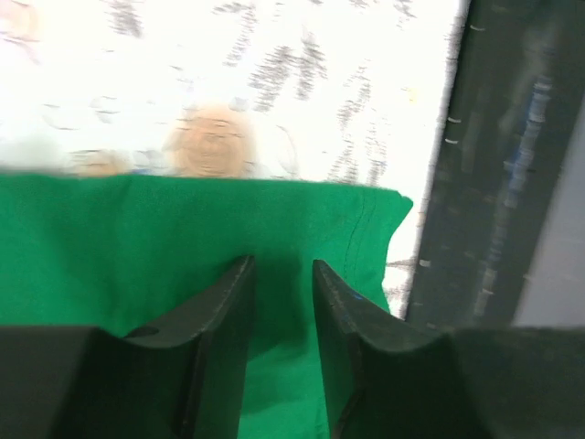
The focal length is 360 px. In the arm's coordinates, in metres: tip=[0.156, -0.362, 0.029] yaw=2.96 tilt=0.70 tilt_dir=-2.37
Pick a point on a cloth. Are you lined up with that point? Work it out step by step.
Cloth: at (104, 251)
Spot straight below the gripper: (282, 266)
Error right in the image ≈ -0.064 m
Error up in the image ≈ 0.018 m
Image right, in the arm's axes = (cos(yaw), sin(yaw)) = (cos(2.96), sin(2.96)) = (-0.984, 0.181)
Image up, in the arm's axes = (-sin(yaw), cos(yaw)) = (-0.181, -0.984)
Move = error right × image right + error up × image up = -0.064 × (-0.984, 0.181) + 0.018 × (-0.181, -0.984) = (0.060, -0.029) m
Goal = tip + move = (0.156, -0.362) + (0.060, -0.029) = (0.216, -0.391) m
Distance to move = √(0.060² + (-0.029)²) = 0.067 m
Lined up (within 0.02 m)? 0.067 ≥ 0.02, so no
